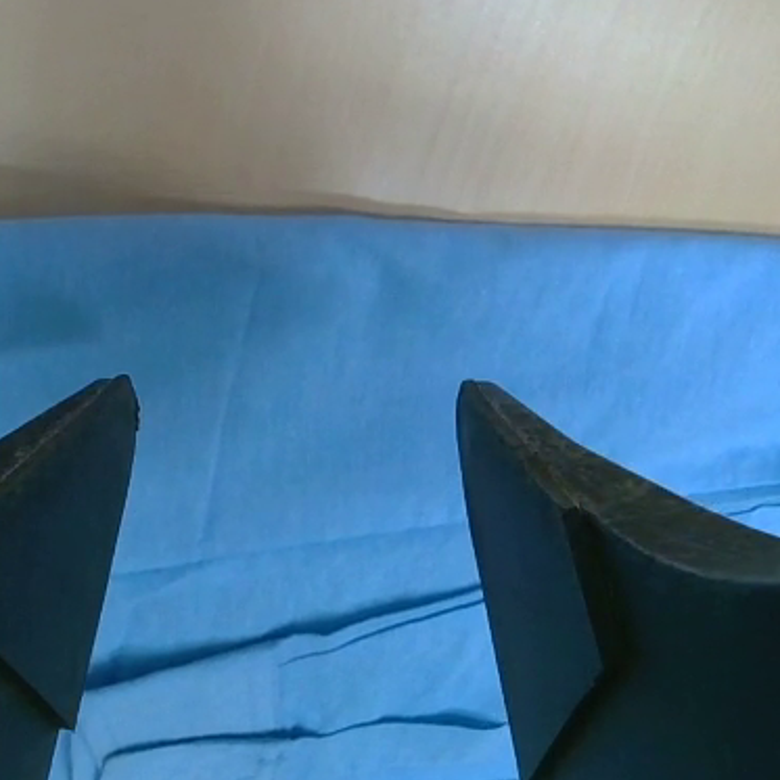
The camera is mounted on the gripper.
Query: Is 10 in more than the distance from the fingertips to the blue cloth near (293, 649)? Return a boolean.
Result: True
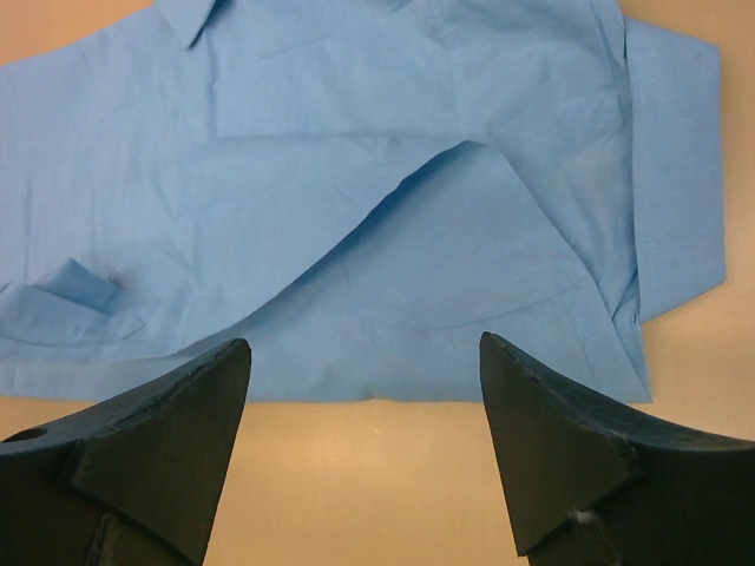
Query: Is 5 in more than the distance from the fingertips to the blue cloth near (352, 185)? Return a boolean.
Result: False
